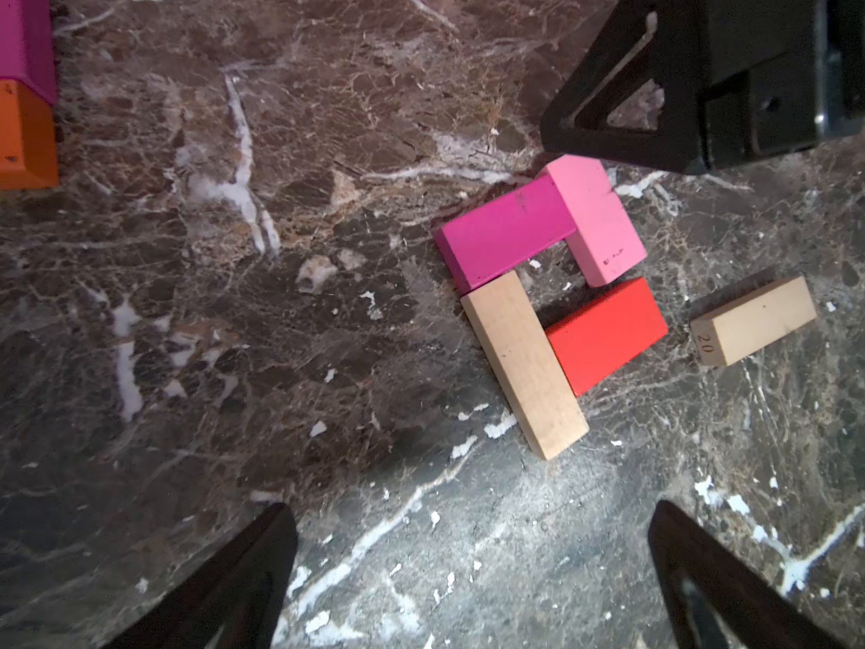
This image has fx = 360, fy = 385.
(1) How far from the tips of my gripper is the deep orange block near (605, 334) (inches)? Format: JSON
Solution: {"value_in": 4.2}
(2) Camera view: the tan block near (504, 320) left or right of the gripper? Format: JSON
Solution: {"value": "right"}
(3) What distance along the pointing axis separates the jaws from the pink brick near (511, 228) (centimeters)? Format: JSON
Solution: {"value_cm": 9.9}
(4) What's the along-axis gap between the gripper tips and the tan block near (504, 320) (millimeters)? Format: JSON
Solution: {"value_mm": 77}
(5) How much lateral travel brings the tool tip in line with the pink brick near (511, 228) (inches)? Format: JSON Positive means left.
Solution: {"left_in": -0.8}
